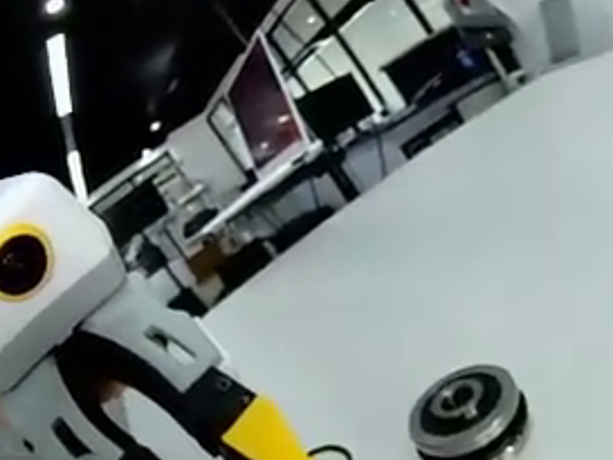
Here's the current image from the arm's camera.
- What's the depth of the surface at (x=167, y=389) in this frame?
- 15.5 centimeters from the camera.
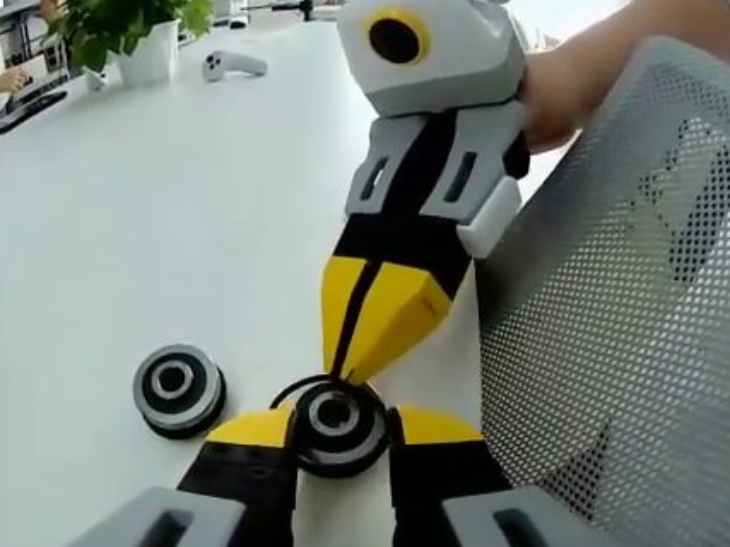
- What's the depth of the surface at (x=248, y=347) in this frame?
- 17.5 centimeters from the camera.
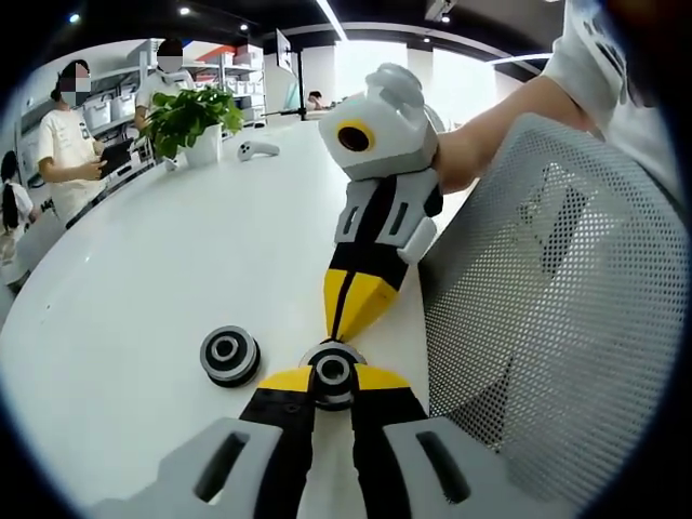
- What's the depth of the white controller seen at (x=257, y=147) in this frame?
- 57.3 centimeters from the camera.
